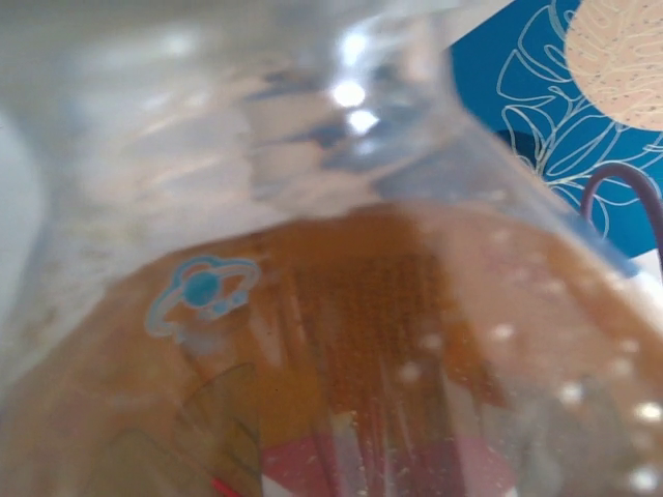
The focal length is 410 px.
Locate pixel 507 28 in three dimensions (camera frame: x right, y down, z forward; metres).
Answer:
(0.257, -0.322, 0.592)

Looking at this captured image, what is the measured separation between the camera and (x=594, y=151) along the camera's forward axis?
569mm

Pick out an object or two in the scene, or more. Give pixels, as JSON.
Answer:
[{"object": "small blue ringed-planet logo", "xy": [202, 291]}]

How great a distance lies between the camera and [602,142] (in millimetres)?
562

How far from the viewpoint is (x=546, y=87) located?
1.915 ft

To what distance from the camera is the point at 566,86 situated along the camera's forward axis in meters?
0.571

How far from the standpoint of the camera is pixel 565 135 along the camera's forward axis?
22.89 inches

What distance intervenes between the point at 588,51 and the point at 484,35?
14.3 centimetres

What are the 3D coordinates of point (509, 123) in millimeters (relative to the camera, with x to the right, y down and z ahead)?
(267, -187, 611)

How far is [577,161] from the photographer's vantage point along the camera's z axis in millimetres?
580

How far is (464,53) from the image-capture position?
2.031ft

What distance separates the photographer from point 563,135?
22.94 inches
